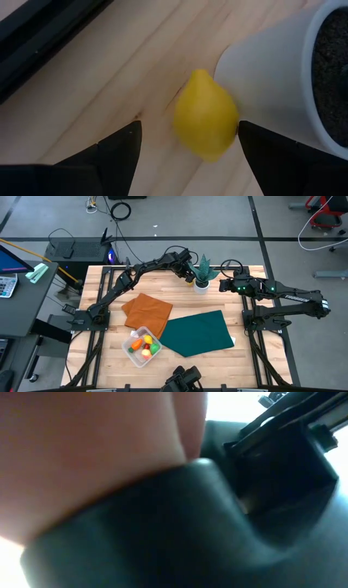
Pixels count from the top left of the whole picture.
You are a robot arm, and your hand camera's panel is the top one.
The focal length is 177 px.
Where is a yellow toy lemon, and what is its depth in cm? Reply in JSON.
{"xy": [206, 115], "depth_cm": 10.7}
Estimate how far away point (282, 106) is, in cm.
9.6
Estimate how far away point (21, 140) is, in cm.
9.8
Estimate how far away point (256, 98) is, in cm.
11.2
